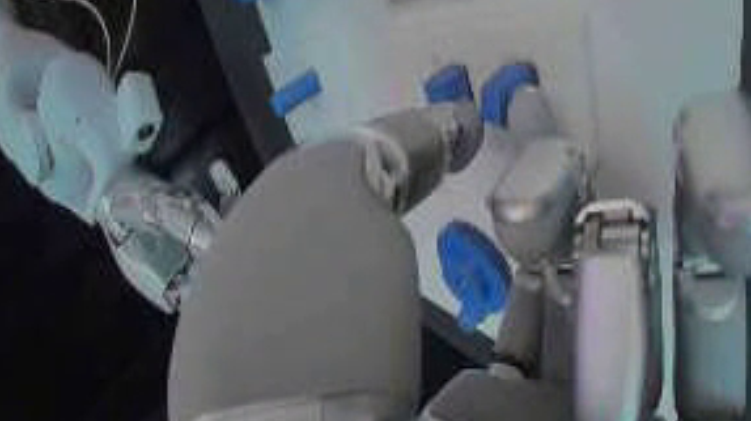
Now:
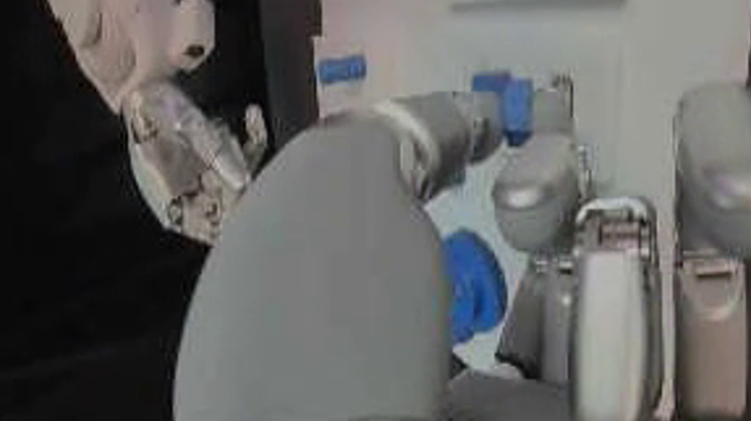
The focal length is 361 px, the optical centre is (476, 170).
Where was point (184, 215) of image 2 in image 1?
[181, 294]
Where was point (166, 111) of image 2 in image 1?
[134, 206]
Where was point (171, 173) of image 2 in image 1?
[158, 261]
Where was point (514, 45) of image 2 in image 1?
[464, 32]
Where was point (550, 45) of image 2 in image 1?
[505, 26]
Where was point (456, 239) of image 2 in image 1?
[451, 230]
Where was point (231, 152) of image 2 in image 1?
[206, 220]
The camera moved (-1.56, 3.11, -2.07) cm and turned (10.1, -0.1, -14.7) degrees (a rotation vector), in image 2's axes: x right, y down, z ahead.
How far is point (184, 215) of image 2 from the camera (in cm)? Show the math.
In image 1: (181, 294)
Lens distortion: too large to triangulate
Depth ≈ 25.0 cm
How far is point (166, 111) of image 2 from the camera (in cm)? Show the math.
In image 1: (134, 206)
Lens distortion: too large to triangulate
Depth ≈ 22.2 cm
